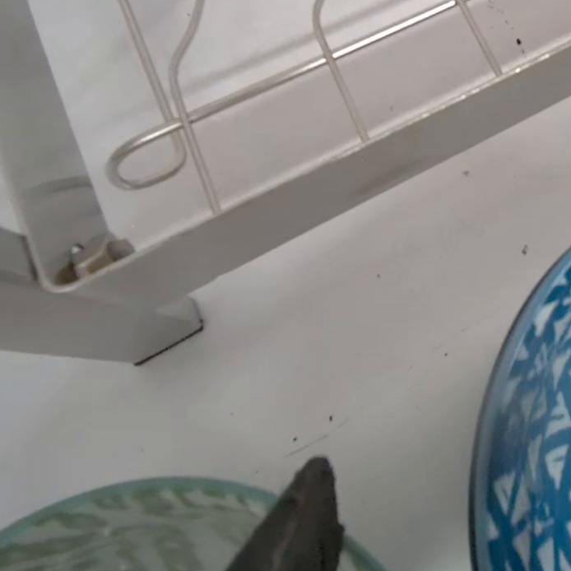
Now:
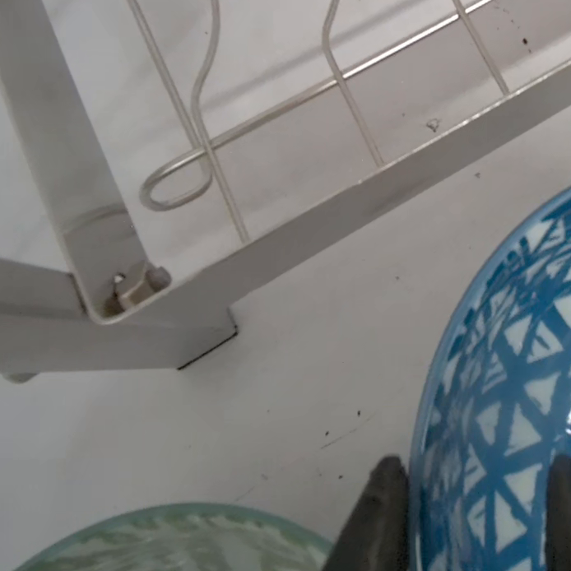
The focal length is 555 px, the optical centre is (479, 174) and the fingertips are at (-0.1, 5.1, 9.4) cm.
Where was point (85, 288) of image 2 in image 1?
[39, 254]
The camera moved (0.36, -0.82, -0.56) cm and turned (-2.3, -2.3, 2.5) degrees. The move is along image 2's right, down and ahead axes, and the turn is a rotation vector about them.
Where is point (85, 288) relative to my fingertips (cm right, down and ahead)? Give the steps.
Same point in image 1: (39, 254)
Lens distortion: small
Without the rotation = (39, 254) rotated by (2.3, 2.3, -2.5) degrees = (80, 247)
Parallax in y = 247 − 288 = -41 px
Pixels from centre = 247 − 174 = 73 px
Depth = (focal length × move down − pixels from centre × move ahead) / parallax = (555 × (-0.82) − 73 × (-0.56)) / (-41) = (-455.1 − (-40.88)) / (-41) = -414.22 / (-41) = 10.1 cm
Right of the camera ≈ -7.2 cm
Down from the camera ≈ 1.9 cm
Offset = (right, down, depth) − fingertips = (-7.2, 1.9, 10.1) − (-0.1, 5.1, 9.4) = (-7.1, -3.2, 0.7) cm
If I closed now, would that point be between the fingertips? no
